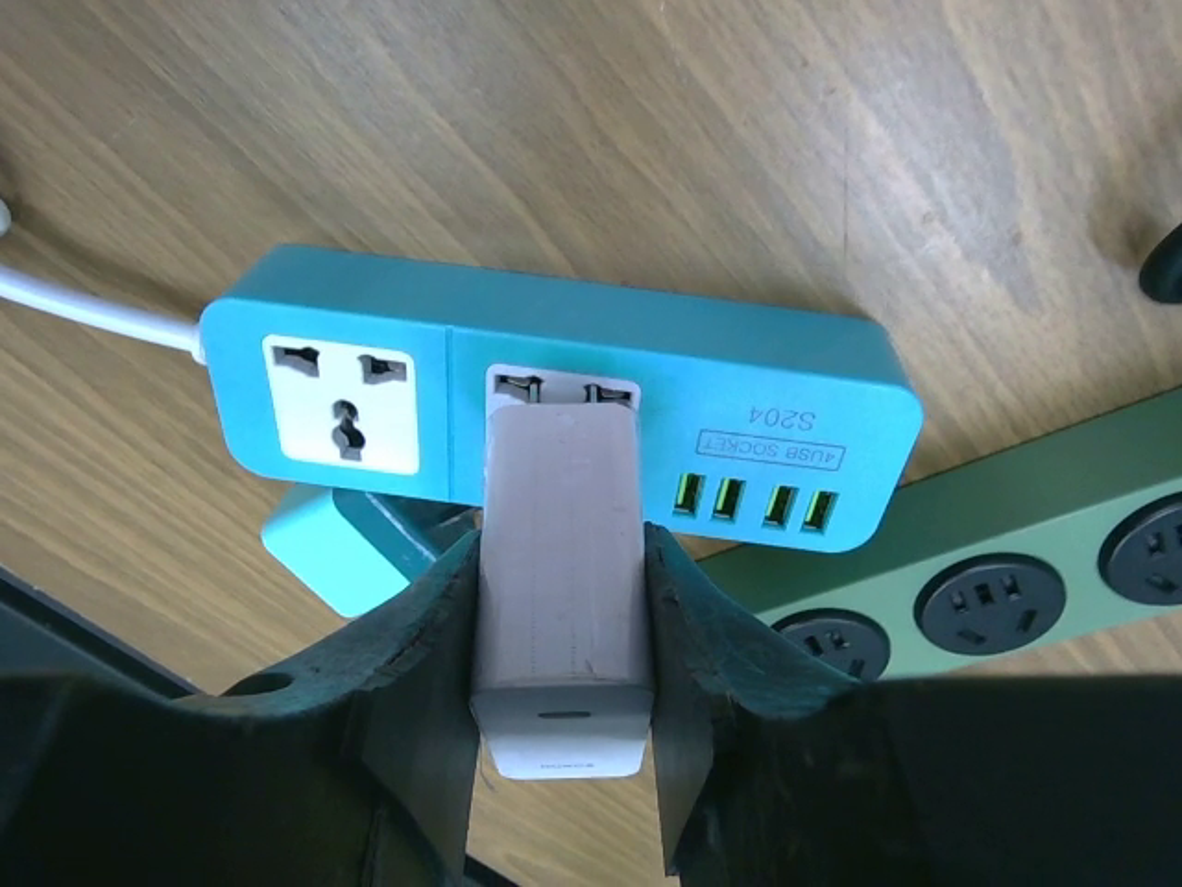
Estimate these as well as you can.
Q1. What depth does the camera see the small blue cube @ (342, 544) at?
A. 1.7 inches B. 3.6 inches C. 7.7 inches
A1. C

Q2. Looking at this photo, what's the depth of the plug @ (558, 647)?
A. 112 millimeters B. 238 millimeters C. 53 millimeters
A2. A

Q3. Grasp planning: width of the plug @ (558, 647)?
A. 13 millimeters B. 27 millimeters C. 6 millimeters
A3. B

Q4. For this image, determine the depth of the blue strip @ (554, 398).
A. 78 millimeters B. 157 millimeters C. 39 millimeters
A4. B

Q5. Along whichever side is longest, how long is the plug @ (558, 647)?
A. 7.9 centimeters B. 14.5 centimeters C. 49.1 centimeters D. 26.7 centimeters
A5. A

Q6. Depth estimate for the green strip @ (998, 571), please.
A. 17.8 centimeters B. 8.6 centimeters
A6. A

